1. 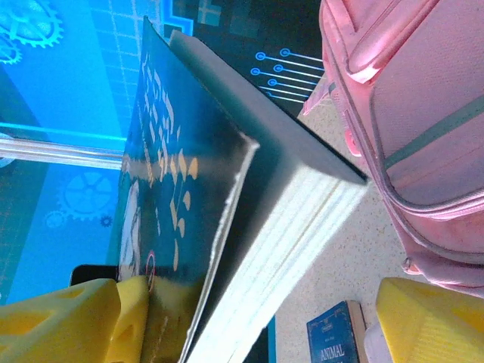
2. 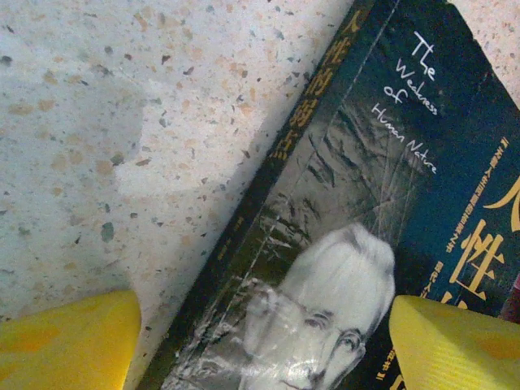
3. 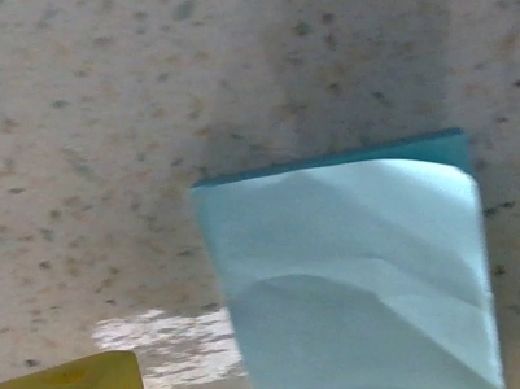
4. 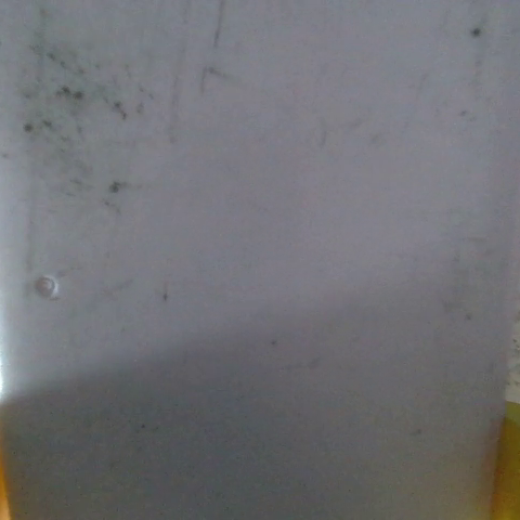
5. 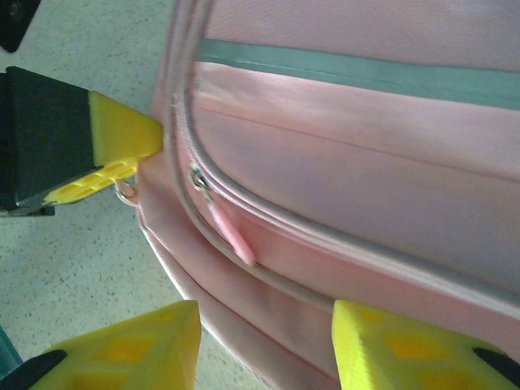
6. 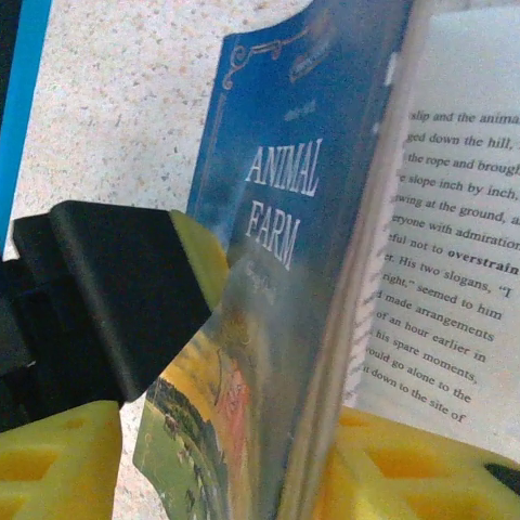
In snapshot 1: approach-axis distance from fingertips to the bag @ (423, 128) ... 0.12 metres
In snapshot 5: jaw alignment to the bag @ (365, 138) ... right by 0.04 metres, up by 0.04 metres
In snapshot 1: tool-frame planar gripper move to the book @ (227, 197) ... left by 0.00 metres, up by 0.05 metres
